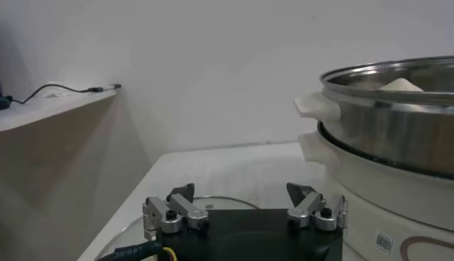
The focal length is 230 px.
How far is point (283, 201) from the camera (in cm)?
43.5
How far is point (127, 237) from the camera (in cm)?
40.3
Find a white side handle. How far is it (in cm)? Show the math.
Position in the image: (316, 107)
Edge pixels: (296, 108), (338, 105)
Size in pixels = sqrt((338 - 296)^2 + (108 - 105)^2) = 42 px
Actual size ≈ 5.1 cm
Distance from the camera = focal length * actual size / size in pixels = 230 * 5.1 / 42 = 27.9 cm
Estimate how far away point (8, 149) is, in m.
0.818
